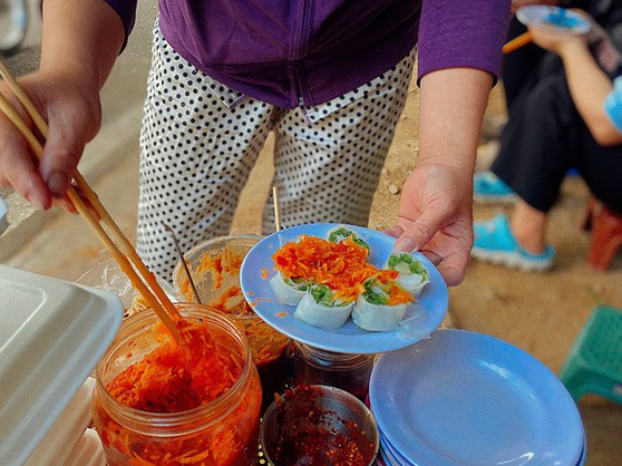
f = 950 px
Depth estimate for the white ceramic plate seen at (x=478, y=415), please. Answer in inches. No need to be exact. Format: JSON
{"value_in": 31}
